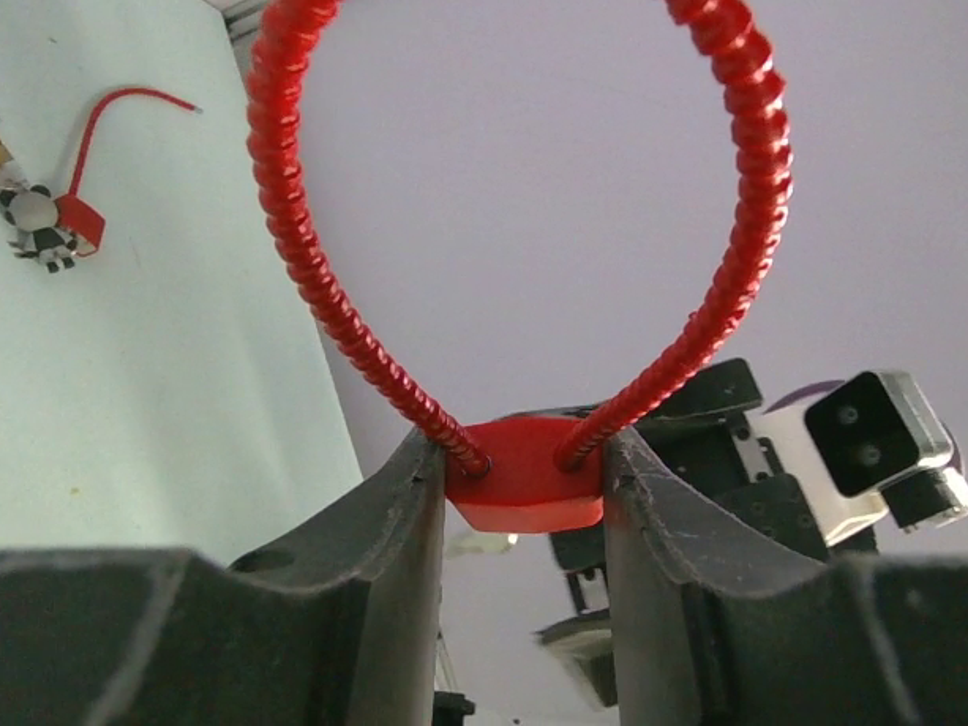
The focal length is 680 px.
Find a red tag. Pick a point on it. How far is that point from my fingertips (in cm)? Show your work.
Where the fingertips would meet: at (533, 435), depth: about 14.9 cm
Red tag: at (528, 497), depth: about 13.2 cm
Ahead = object depth - fingertip depth = 13.2 - 14.9 = -1.7 cm
Right of the fingertips: about -0.1 cm
Down from the fingertips: about 1.0 cm
Straight-line distance = sqrt(ahead^2 + right^2 + down^2) = sqrt((-1.7)^2 + (-0.1)^2 + 1.0^2) = 2.0 cm
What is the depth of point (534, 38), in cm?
77.8
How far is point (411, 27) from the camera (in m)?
0.806
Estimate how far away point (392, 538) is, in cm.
8.3
